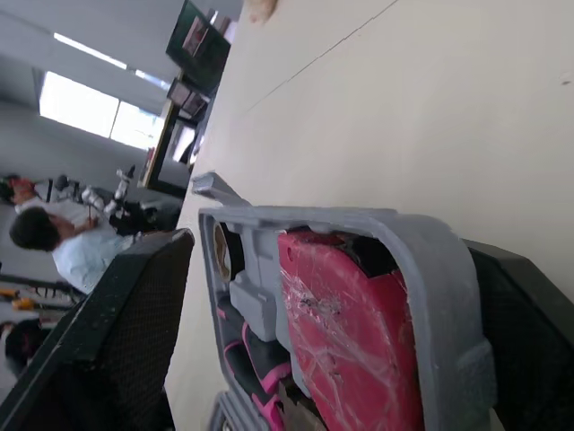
Does the camera see the spot at pixel (241, 292) from a shorter distance than the spot at pixel (123, 275)? no
What's the camera's distance to the spot at pixel (451, 400) in centimetres? No need to be exact. Use a full sentence. The spot at pixel (451, 400) appears at a camera distance of 6 cm.
Going by depth from the camera, is the spot at pixel (548, 291) the nearer one relative to the spot at pixel (368, 34)? yes
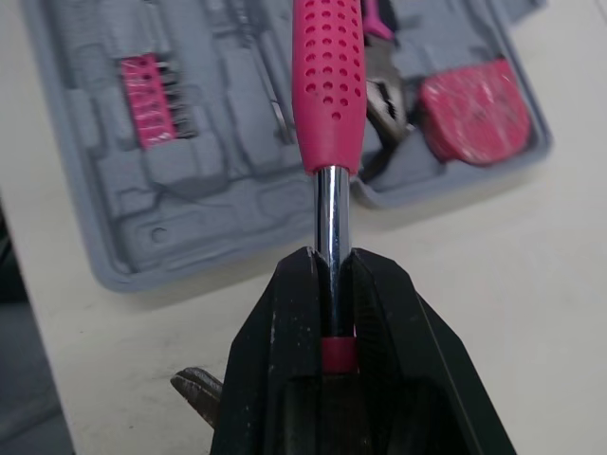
Does the camera see the spot at pixel (592, 427) from a shorter distance than the spot at pixel (100, 309)? no
What's the camera's distance to the spot at pixel (451, 254) in centimetres? No need to be exact. Use a full sentence. The spot at pixel (451, 254) appears at a camera distance of 20 cm.
Going by depth from the camera, is the spot at pixel (591, 314) the nearer one relative to the spot at pixel (304, 266)? no
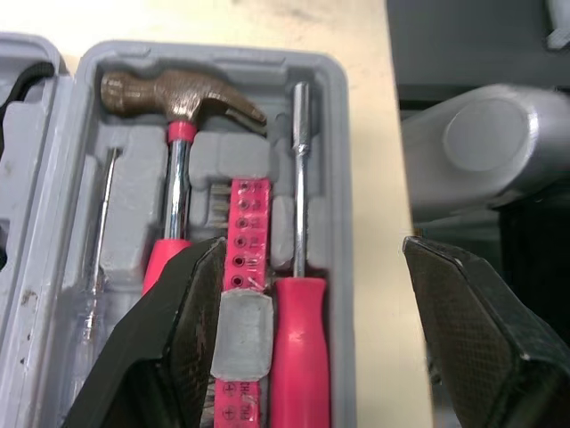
Does the camera see the spot at pixel (62, 259) from a shorter distance than the spot at pixel (365, 45)? yes
What's the camera's distance to the spot at pixel (264, 254) in centimetres? No need to be exact. Use a full sentence. The spot at pixel (264, 254) appears at a camera distance of 14 cm.
Going by depth from the camera, is the spot at pixel (542, 199) the nearer one relative to the spot at pixel (466, 316)? no
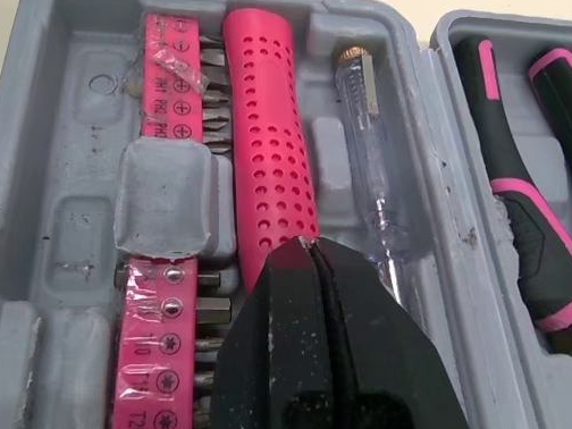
Does the camera see the spot at pixel (58, 293) from a shorter distance than the spot at pixel (371, 70)? yes
What's the camera's distance to the spot at pixel (499, 39) in centimetres? No need to be exact. Use a full sentence. The spot at pixel (499, 39) appears at a camera distance of 16 cm.
Going by depth from the camera, is the spot at pixel (300, 117) the nearer one relative to the spot at pixel (509, 305)? no
